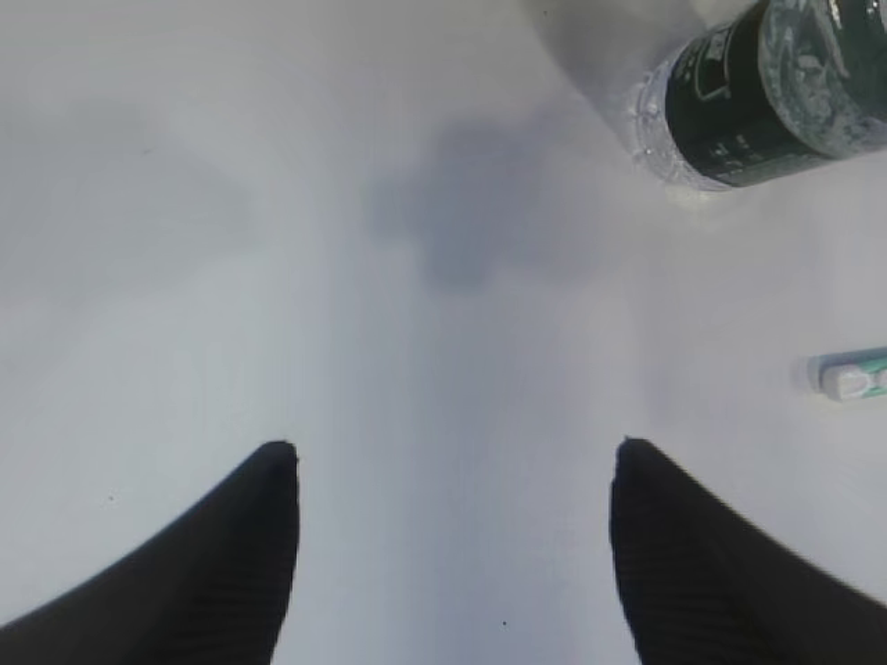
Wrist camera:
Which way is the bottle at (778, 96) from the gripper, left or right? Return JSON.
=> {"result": "right"}
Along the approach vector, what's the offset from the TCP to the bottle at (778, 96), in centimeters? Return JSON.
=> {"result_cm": 10.8}
